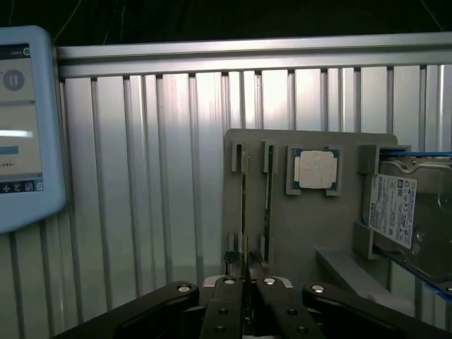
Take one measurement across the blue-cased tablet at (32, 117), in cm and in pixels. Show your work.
Physical span: about 21.8 cm
Opposite edges: (32, 26), (32, 222)
Span in the image = 222 - 26 = 196 px
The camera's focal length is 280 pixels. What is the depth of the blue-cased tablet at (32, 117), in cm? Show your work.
Depth = focal length * physical span / span in the image = 280 * 21.8 / 196 = 31.1 cm
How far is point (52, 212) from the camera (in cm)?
31.2
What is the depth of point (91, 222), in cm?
34.8
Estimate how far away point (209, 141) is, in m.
0.34
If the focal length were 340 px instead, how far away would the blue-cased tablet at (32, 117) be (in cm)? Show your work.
Depth = focal length * physical span / span in the image = 340 * 21.8 / 196 = 37.8 cm
